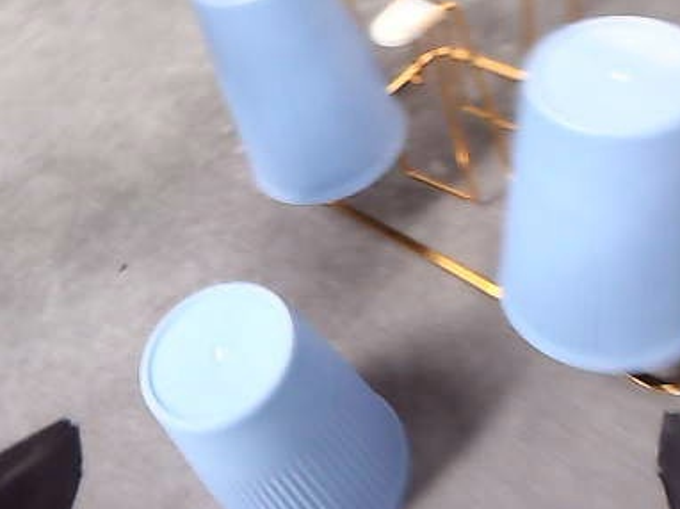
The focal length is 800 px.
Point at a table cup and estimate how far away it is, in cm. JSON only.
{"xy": [276, 422], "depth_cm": 25.9}
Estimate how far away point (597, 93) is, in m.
0.24
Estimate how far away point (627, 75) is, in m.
0.24
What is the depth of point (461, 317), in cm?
37.6
